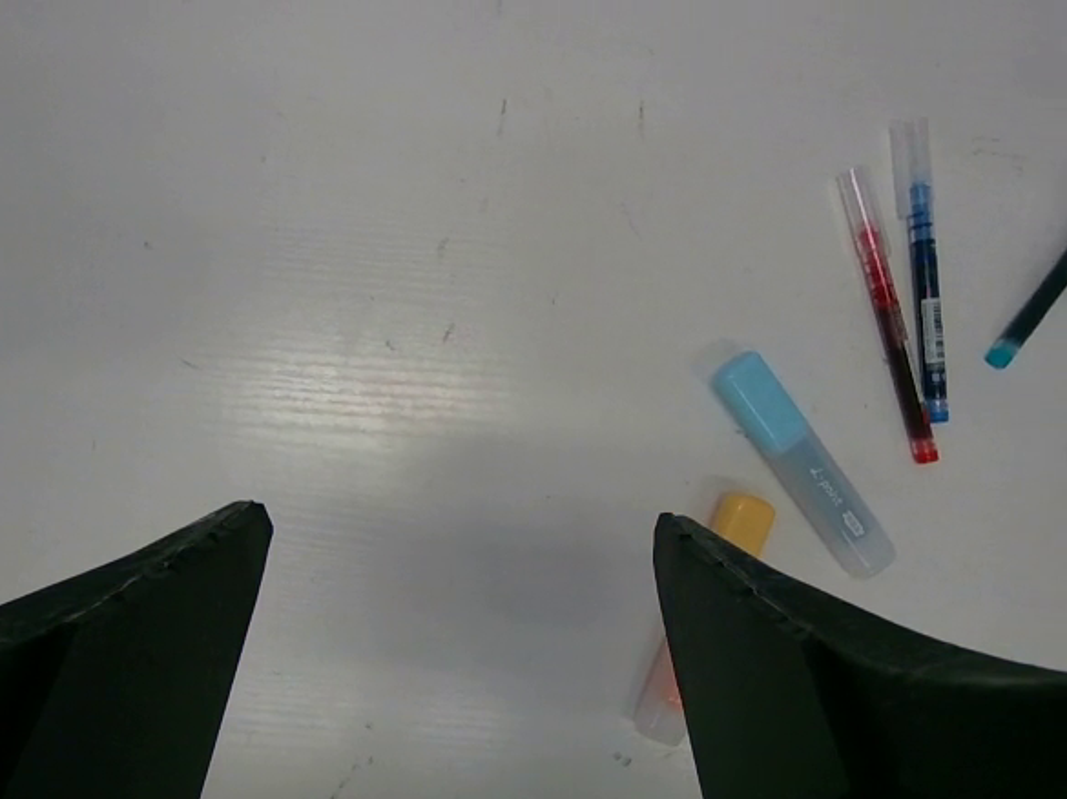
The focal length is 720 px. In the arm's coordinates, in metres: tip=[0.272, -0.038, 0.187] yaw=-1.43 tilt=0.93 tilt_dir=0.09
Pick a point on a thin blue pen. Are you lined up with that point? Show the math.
Thin blue pen: at (909, 135)
Where the gripper would land, going straight down: (449, 497)
Gap right in the picture ~ 0.214 m
Gap up in the picture ~ 0.171 m
Picture right, in the arm's axes = (cos(yaw), sin(yaw)) = (cos(-1.43), sin(-1.43)) = (0.140, -0.990)
Picture up, in the arm's axes = (-sin(yaw), cos(yaw)) = (0.990, 0.140)
Move = gap right * picture right + gap up * picture up = 0.214 * (0.140, -0.990) + 0.171 * (0.990, 0.140) = (0.199, -0.188) m
Target = tip + move = (0.272, -0.038) + (0.199, -0.188) = (0.471, -0.226) m
Length of the move = sqrt(0.199**2 + (-0.188)**2) = 0.274 m
Lined up (within 0.02 m)? 0.274 >= 0.02, so no
